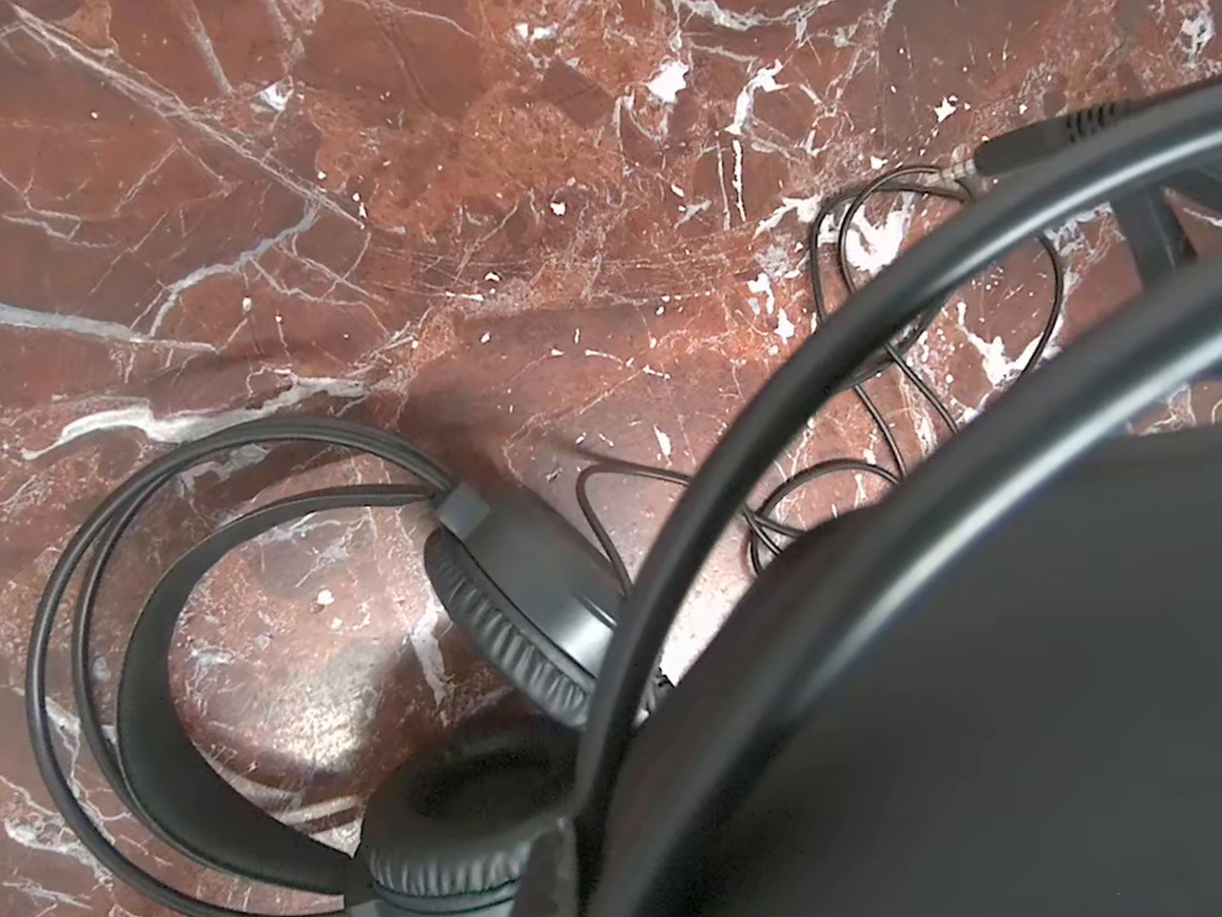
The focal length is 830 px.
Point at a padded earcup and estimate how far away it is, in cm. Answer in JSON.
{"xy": [464, 806], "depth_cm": 31.6}
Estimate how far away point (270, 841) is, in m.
0.32
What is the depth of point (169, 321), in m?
0.33
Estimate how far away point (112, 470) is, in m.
0.33
